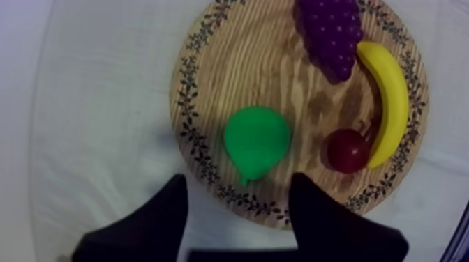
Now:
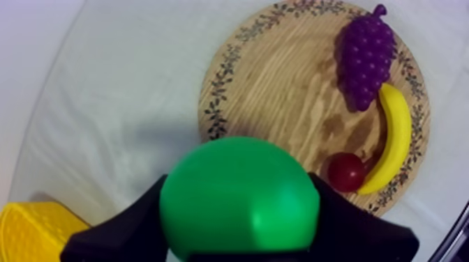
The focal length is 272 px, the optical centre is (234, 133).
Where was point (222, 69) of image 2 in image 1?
[184, 85]
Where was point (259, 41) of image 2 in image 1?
[213, 43]
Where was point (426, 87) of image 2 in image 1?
[408, 30]
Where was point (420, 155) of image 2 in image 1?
[424, 104]
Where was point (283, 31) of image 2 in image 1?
[234, 23]
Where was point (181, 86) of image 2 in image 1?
[151, 116]
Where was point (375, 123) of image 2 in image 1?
[364, 87]
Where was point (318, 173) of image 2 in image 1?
[320, 160]
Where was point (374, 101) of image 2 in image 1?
[355, 64]
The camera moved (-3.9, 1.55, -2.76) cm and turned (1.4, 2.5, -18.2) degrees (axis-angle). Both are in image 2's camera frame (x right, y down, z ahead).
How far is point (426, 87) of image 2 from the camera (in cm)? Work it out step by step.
Same point in image 1: (408, 30)
Lens distortion: too large to triangulate
Depth ≈ 32.2 cm
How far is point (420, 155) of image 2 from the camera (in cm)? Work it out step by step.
Same point in image 1: (424, 104)
Lens distortion: too large to triangulate
Depth ≈ 32.4 cm
